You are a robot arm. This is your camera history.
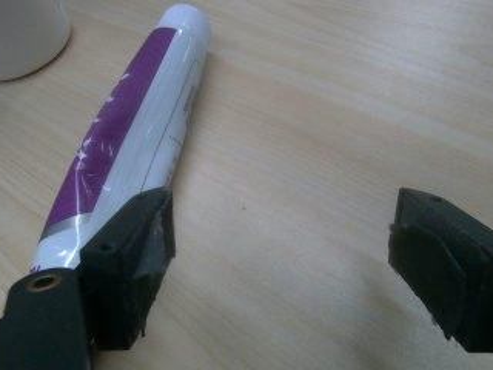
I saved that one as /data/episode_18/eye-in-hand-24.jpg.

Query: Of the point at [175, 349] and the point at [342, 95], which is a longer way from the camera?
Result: the point at [342, 95]
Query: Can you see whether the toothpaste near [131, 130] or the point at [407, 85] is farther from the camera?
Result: the point at [407, 85]
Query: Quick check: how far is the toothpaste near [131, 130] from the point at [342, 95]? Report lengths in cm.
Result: approx. 9.9 cm
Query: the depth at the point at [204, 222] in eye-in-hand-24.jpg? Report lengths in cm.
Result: approx. 13.7 cm
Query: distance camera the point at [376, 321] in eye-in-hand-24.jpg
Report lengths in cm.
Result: approx. 11.1 cm
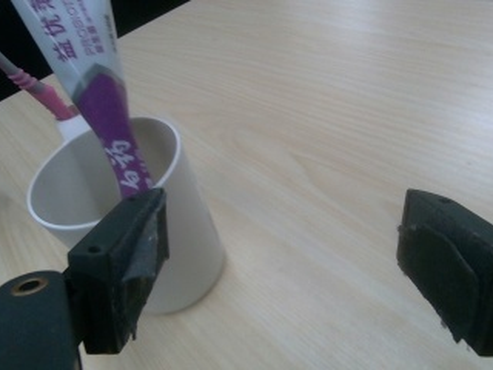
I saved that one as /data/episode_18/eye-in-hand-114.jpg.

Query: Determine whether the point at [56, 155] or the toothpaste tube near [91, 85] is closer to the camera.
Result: the toothpaste tube near [91, 85]
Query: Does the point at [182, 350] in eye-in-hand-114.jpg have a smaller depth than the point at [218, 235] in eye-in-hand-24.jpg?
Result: nope
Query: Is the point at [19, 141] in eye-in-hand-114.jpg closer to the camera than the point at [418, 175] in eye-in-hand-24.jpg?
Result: nope
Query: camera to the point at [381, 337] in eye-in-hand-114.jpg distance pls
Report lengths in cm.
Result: approx. 17.4 cm
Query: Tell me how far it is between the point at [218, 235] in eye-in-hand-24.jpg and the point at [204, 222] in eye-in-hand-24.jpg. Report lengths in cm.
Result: approx. 0.8 cm
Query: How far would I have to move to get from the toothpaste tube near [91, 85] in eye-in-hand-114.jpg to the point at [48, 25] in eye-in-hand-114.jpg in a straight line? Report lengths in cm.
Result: approx. 2.8 cm
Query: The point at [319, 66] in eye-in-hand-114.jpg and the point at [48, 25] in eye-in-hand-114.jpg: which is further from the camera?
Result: the point at [319, 66] in eye-in-hand-114.jpg
